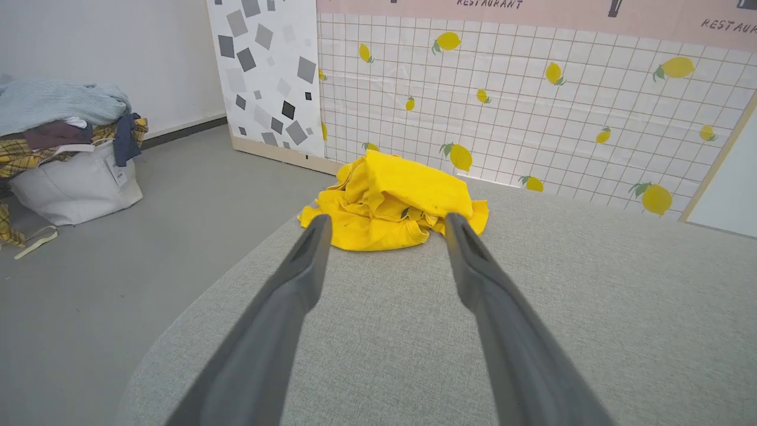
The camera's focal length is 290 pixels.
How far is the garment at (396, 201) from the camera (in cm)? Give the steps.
Actual span ≈ 11.9 cm
Endpoints: (385, 250), (406, 160)
Apparent span = √((406 - 385)² + (250 - 160)²) = 92 px
Depth = focal length · actual span / apparent span = 290 · 11.9 / 92 = 37.5 cm
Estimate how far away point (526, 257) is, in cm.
33.3
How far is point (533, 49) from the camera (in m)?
0.789
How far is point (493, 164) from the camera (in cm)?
97.7
